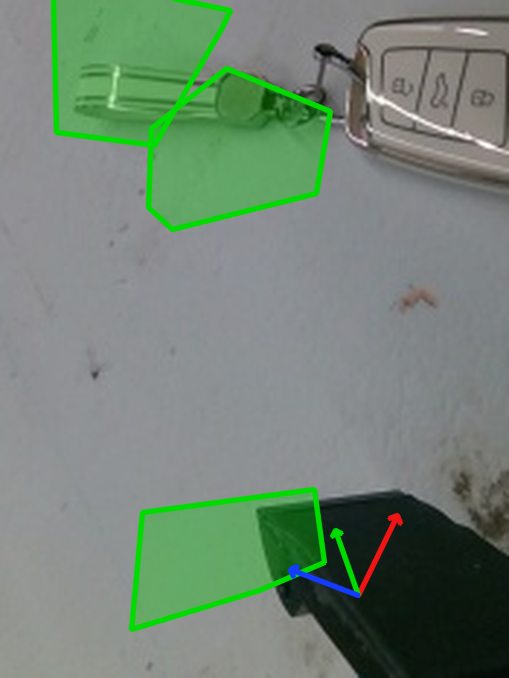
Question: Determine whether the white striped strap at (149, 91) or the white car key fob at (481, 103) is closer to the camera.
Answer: The white car key fob is nearer the lens.

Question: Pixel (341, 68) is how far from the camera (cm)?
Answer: Approximately 17.1 centimeters.

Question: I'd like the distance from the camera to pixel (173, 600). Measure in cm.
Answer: Pixel (173, 600) sits about 22.9 centimeters away.

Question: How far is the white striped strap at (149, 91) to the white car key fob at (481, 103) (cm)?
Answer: About 11.8 centimeters.

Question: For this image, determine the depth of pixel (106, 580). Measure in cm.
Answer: Pixel (106, 580) sits about 25.0 centimeters away.

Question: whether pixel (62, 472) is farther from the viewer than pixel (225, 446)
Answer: Yes.

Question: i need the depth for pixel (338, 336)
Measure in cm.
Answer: I'd estimate 18.8 centimeters.

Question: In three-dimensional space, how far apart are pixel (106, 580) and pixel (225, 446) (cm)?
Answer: approx 8.0 centimeters

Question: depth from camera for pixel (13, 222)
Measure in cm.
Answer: 29.3 centimeters.

